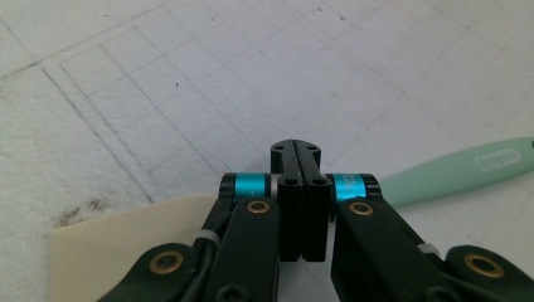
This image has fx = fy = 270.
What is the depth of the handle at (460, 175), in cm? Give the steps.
Actual size ≈ 1.9 cm
Edges: (454, 152), (465, 191)
Size in the image = sqrt((465 - 454)^2 + (191 - 152)^2) = 41 px
Depth = focal length * actual size / size in the image = 270 * 1.9 / 41 = 12.5 cm
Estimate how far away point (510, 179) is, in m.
0.128
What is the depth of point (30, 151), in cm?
10.6
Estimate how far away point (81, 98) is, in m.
0.119
